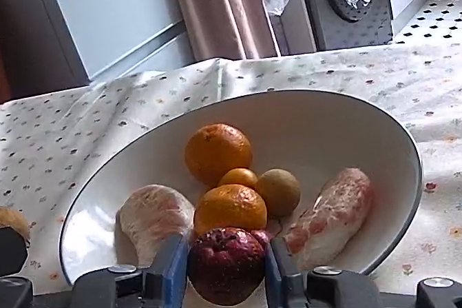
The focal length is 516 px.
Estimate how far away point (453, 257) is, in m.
0.237
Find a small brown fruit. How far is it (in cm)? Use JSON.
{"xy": [278, 192], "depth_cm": 28.8}
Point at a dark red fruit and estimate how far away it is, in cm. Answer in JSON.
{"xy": [226, 263], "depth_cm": 12.4}
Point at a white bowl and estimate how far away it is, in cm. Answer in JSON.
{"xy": [380, 144], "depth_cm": 28.9}
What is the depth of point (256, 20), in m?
1.385
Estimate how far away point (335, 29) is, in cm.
180.1
